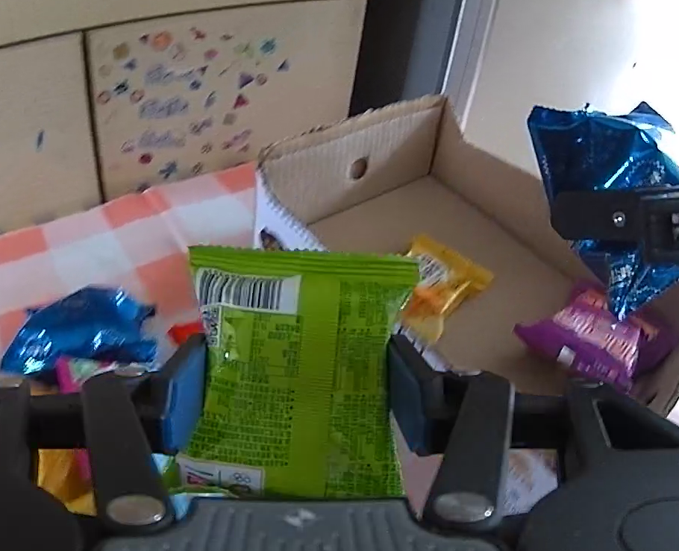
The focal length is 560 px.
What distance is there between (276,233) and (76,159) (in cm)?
18.9

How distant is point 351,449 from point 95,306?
210 millimetres

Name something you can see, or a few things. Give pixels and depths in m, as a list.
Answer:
- cream cabinet (67, 42): 0.340 m
- yellow packet (445, 285): 0.373 m
- green snack packet (298, 355): 0.140 m
- purple packet (589, 336): 0.324 m
- blue packet (83, 329): 0.277 m
- cardboard box (424, 140): 0.462 m

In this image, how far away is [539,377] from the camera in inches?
13.74

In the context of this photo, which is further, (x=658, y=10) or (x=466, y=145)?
(x=658, y=10)

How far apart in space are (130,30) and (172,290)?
0.20 m

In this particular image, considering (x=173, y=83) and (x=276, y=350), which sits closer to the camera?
(x=276, y=350)

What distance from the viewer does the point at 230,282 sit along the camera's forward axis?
0.15 m

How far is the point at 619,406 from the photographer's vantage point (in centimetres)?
8.7

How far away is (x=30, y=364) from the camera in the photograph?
267 mm

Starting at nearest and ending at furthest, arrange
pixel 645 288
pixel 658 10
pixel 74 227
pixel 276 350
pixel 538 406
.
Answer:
pixel 538 406 < pixel 276 350 < pixel 645 288 < pixel 74 227 < pixel 658 10

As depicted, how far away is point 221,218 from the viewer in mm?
443

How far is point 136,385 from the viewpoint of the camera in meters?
0.10

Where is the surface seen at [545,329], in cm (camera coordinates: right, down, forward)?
(12.9, 3.6, 33.2)

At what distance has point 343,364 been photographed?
0.14 meters

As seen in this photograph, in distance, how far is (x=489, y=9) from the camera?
1.441ft

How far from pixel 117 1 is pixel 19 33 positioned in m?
0.08

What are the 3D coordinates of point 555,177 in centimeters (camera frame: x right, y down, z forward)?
(8.1, -3.5, 19.5)
